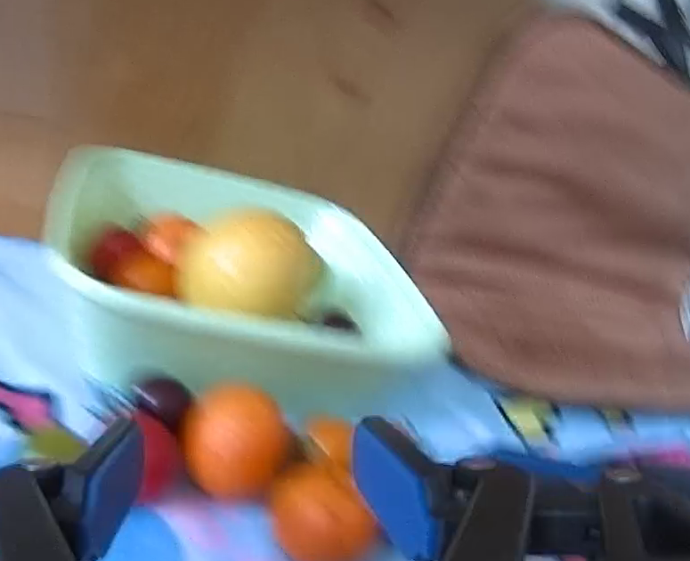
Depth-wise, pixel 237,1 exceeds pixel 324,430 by 10 centimetres.
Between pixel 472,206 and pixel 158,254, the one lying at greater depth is pixel 472,206.
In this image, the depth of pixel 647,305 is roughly 60 centimetres.
